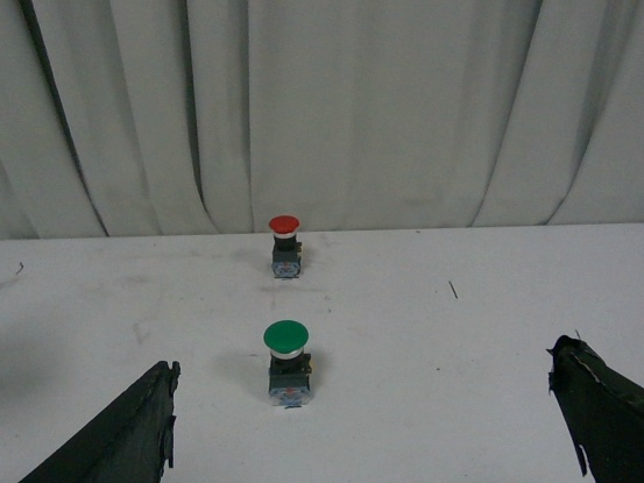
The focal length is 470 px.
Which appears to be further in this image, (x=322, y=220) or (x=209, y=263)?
(x=322, y=220)

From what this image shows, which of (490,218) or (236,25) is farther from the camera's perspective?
(490,218)

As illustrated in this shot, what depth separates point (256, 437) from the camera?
1.273 ft

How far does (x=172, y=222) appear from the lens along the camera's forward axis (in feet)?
2.288

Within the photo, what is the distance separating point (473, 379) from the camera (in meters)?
0.445

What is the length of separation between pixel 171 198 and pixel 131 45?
21.0cm

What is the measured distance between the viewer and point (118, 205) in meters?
0.675

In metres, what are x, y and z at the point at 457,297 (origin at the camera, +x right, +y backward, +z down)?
(0.164, -0.566, 0.068)

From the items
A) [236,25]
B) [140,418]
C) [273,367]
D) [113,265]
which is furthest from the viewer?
[113,265]

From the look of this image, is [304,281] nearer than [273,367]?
No

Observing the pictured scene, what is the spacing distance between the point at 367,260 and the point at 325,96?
0.732 ft

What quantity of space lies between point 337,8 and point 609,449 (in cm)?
54.3

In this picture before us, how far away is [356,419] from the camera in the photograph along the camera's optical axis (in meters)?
0.404

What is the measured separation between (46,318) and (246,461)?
32.8 centimetres

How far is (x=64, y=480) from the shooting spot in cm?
6.4

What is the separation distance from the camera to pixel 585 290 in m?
0.576

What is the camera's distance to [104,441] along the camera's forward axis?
72mm

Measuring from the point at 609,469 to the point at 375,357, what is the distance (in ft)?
1.300

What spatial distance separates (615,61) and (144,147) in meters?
0.598

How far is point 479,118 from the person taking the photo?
617 mm

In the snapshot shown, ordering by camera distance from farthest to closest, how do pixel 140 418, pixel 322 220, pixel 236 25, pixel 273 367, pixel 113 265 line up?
pixel 322 220
pixel 113 265
pixel 236 25
pixel 273 367
pixel 140 418

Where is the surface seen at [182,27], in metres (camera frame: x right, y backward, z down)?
(-0.164, -0.545, -0.251)

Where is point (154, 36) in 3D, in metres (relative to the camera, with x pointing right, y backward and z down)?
(-0.193, -0.533, -0.235)
